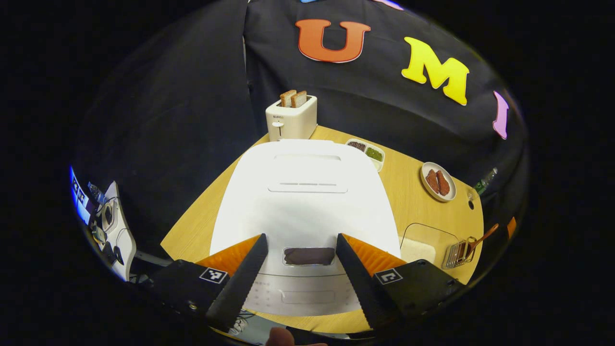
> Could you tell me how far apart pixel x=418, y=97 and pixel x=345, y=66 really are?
0.331 m
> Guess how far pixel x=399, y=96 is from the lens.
0.454 m
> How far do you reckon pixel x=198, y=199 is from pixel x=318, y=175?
0.352 m
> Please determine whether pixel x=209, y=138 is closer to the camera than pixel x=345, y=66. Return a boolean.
false
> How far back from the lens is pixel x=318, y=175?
0.207 m
